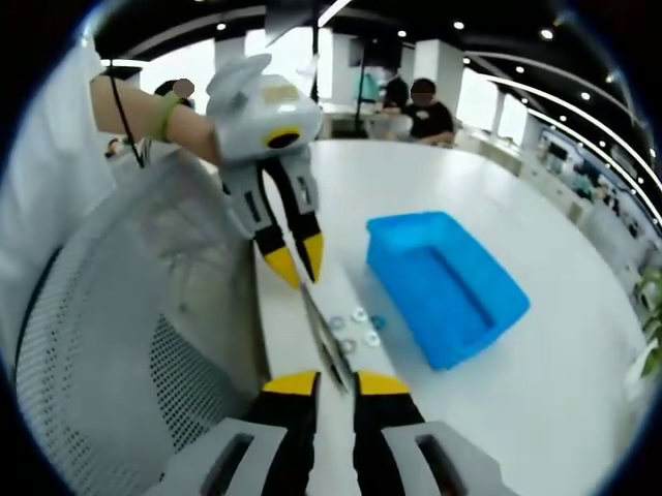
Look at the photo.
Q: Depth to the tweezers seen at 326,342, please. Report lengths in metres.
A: about 0.185 m
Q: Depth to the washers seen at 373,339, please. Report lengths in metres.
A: about 0.189 m
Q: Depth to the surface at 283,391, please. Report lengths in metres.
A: about 0.080 m
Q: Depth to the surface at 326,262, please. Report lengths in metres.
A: about 0.256 m
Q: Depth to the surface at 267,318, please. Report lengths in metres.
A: about 0.199 m
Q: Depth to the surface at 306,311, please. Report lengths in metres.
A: about 0.208 m
